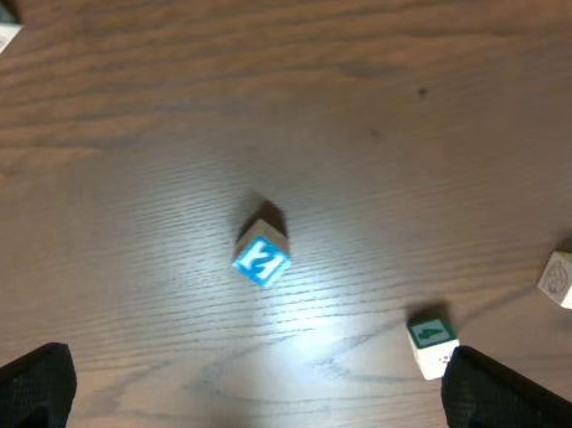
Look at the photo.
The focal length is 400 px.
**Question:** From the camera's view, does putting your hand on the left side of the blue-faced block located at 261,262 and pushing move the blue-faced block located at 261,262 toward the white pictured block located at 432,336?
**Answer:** yes

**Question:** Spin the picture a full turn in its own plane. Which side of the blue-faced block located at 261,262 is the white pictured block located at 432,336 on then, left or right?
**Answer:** right

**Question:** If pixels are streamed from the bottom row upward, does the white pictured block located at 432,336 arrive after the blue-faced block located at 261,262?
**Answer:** no

